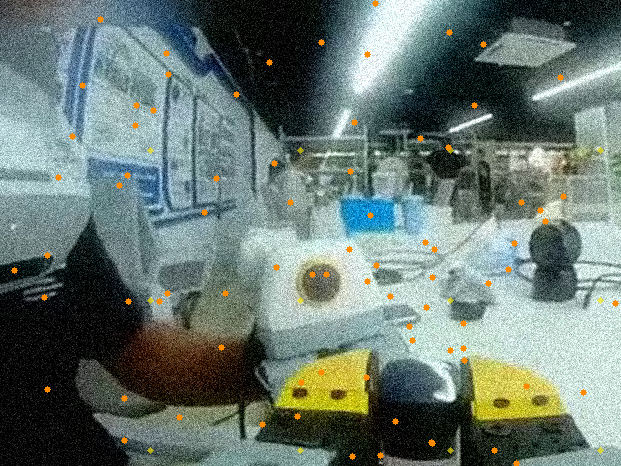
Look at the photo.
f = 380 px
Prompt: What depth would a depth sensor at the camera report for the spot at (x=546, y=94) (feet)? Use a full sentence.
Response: The depth of the spot at (x=546, y=94) is 12.9 ft.

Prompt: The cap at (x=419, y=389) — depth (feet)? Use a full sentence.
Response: The cap at (x=419, y=389) appears at a camera distance of 0.3 ft.

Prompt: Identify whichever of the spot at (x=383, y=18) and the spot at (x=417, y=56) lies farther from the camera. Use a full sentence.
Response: For the spot at (x=383, y=18) versus the spot at (x=417, y=56), the deeper object is the spot at (x=417, y=56).

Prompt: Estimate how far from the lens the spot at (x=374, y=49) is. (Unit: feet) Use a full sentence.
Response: In this image, the depth of the spot at (x=374, y=49) is roughly 11.9 ft.

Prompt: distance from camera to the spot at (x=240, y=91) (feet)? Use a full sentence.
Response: In this image, the depth of the spot at (x=240, y=91) is roughly 14.9 ft.

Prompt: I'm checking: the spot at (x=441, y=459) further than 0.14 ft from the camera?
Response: Yes.

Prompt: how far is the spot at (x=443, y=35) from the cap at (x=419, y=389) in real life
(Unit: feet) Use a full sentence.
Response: Going straight from the cap at (x=419, y=389) to the spot at (x=443, y=35) covers 13.9 ft.

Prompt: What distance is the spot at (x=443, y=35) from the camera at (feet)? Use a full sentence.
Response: In this image, the depth of the spot at (x=443, y=35) is roughly 11.4 ft.

